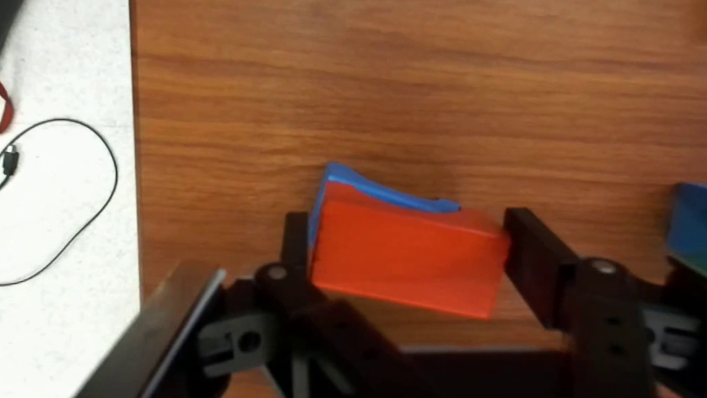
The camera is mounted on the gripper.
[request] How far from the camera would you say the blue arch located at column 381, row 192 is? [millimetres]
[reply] 180
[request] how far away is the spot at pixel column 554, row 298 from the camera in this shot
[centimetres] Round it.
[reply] 14
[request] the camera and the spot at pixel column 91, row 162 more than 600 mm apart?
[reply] Yes.
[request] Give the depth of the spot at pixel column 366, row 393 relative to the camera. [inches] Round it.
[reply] 3
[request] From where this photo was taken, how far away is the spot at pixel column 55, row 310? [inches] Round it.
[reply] 43
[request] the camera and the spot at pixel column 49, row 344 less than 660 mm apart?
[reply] No.
